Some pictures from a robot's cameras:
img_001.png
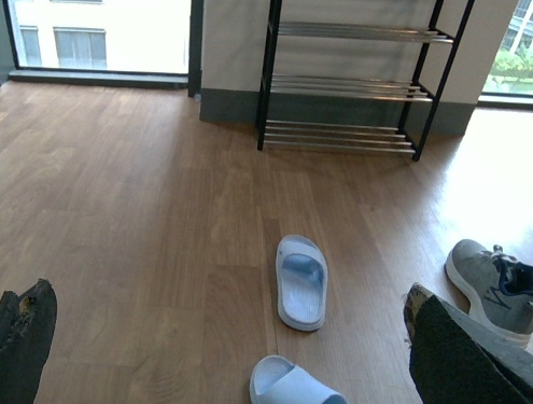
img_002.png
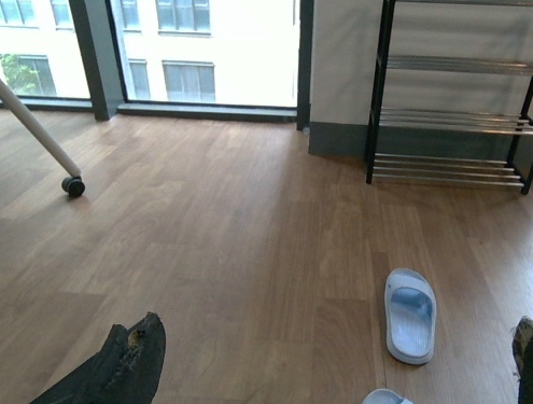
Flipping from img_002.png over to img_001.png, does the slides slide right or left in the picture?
left
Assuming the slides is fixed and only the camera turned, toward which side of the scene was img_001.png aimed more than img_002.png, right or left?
right
